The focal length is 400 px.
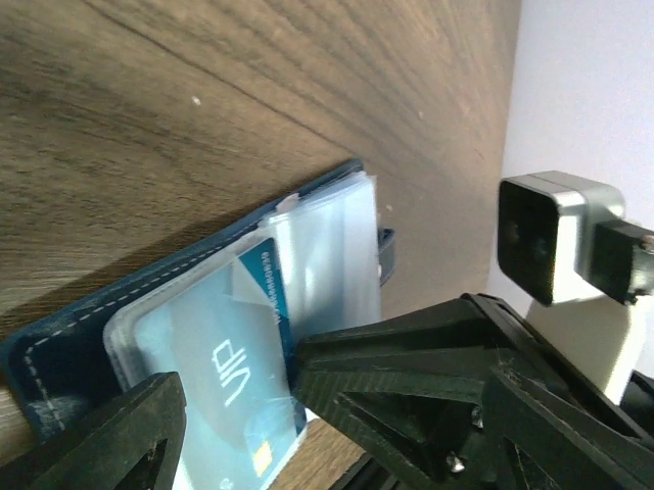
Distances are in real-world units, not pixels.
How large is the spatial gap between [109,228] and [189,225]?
0.077ft

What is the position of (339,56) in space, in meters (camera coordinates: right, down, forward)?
(0.004, -0.084, 0.174)

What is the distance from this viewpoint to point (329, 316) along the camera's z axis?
6.76 inches

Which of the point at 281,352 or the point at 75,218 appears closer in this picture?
the point at 75,218

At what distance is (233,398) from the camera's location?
0.403 ft

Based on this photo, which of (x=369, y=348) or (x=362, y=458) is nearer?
(x=369, y=348)

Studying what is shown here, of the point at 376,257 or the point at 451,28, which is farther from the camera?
the point at 451,28

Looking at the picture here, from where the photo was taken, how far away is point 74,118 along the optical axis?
8.3 cm

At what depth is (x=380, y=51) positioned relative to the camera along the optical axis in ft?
0.684

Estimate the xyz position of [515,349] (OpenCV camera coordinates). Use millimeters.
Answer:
(67, 37, 145)

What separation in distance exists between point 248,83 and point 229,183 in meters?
0.033

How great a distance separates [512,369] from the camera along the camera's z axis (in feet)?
0.437

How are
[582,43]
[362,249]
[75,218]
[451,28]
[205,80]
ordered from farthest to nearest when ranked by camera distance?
[582,43] > [451,28] > [362,249] > [205,80] > [75,218]

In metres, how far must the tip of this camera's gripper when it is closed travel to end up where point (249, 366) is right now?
0.043

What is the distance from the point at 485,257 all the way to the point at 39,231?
599 mm

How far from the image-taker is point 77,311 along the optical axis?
0.085 meters

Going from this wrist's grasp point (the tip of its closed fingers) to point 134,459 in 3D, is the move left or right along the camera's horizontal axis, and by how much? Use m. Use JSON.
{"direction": "left", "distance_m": 0.036}

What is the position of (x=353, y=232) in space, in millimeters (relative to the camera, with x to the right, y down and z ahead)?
(10, -7, 177)

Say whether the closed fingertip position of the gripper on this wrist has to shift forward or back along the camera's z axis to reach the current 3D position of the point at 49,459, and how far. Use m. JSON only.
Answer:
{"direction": "back", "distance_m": 0.039}

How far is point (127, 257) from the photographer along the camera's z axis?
0.097m

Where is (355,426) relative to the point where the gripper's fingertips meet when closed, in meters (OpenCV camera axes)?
(0.008, 0.030, 0.049)

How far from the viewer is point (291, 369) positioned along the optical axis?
0.150 m

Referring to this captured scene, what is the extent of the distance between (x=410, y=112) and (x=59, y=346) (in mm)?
232

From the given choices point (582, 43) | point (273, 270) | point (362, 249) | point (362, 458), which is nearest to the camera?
point (273, 270)

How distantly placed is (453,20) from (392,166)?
0.167 meters

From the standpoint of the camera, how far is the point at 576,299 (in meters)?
0.138
